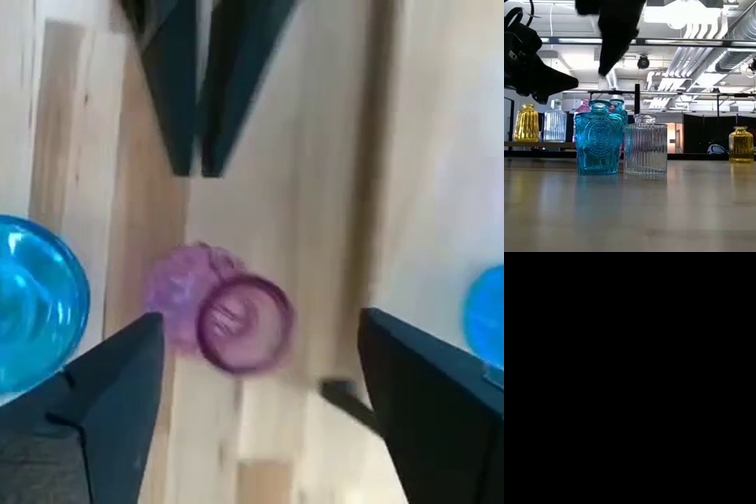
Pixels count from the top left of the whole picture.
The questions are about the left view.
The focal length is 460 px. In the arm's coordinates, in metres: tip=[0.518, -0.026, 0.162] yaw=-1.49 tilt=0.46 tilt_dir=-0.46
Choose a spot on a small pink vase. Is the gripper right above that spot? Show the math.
Small pink vase: pixel (228, 315)
Spot straight below the gripper: (213, 310)
Gap right in the picture: about 0.006 m
Gap up in the picture: about -0.001 m
Picture right, in the arm's axes = (cos(yaw), sin(yaw)) = (cos(-1.49), sin(-1.49)) = (0.081, -0.997)
Picture up, in the arm's axes = (-sin(yaw), cos(yaw)) = (0.997, 0.081)
Move = gap right * picture right + gap up * picture up = 0.006 * (0.081, -0.997) + (-0.001) * (0.997, 0.081) = (-0.001, -0.006) m
New position = tip + move = (0.518, -0.026) + (-0.001, -0.006) = (0.517, -0.032) m
Distance to move = sqrt((-0.001)^2 + (-0.006)^2) = 0.006 m
Lined up (within 0.02 m)? 0.006 < 0.02, so yes
